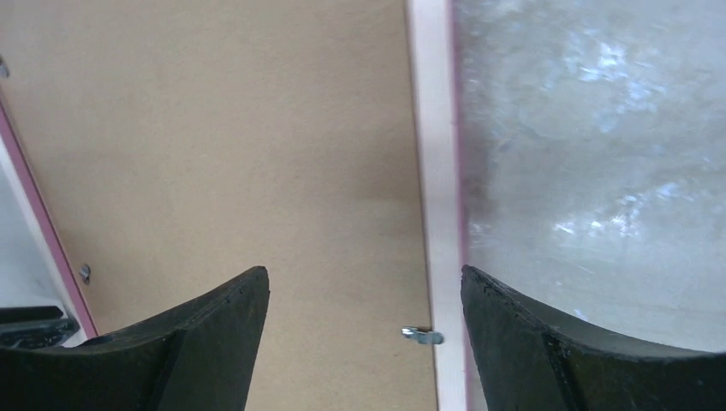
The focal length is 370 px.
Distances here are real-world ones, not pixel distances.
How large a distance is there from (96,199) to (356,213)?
0.21 metres

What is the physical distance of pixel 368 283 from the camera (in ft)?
0.72

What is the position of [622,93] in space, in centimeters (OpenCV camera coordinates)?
(10.0, -4.6, 14.5)

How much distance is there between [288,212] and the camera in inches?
8.74

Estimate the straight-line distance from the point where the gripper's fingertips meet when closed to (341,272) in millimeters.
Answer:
78

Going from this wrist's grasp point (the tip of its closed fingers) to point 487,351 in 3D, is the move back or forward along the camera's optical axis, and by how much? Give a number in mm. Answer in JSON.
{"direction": "back", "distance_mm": 33}

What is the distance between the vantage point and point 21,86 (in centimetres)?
26.5

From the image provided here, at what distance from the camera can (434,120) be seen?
17.4 centimetres

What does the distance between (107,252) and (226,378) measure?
0.26 metres

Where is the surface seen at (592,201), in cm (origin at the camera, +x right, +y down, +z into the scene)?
(9.8, -0.4, 16.3)

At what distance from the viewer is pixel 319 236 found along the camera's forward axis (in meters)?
0.22

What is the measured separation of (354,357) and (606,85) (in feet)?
0.67

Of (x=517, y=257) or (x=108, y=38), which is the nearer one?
(x=517, y=257)

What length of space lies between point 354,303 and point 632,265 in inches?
5.76

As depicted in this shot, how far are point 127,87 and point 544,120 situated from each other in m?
0.24

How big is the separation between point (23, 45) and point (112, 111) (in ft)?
0.27

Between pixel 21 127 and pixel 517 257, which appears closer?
pixel 517 257

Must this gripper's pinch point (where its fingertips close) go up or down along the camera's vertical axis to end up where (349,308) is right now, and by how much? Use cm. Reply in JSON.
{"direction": "down", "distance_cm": 3.5}

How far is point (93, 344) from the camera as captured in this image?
0.07 meters

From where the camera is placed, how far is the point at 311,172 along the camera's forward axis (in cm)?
20.7

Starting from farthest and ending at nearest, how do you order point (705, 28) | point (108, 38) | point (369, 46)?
point (108, 38) → point (369, 46) → point (705, 28)

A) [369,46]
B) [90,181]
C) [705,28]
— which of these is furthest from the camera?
[90,181]

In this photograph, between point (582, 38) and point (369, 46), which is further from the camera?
point (369, 46)

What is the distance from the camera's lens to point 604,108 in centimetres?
14.9

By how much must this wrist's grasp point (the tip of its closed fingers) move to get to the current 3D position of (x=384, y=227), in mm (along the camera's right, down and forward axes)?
(10, -17, 55)

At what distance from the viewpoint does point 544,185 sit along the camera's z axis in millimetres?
167

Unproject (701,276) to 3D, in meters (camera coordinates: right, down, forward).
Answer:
(0.142, 0.028, 0.158)
